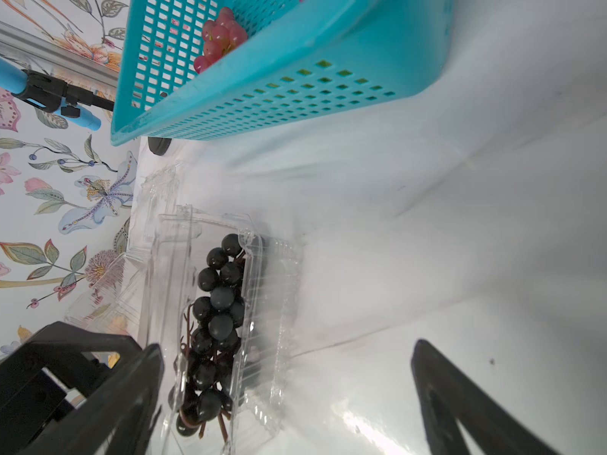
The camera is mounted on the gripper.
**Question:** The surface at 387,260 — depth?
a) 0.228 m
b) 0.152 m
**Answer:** b

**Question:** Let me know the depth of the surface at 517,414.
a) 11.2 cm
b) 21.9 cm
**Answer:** a

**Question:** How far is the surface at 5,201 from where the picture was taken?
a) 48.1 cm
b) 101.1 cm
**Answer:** a

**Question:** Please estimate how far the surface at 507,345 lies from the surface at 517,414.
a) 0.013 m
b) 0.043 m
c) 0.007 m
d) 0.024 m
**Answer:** d

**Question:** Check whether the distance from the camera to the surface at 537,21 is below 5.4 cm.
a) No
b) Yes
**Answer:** a

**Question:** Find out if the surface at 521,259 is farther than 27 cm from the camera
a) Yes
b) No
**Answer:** b

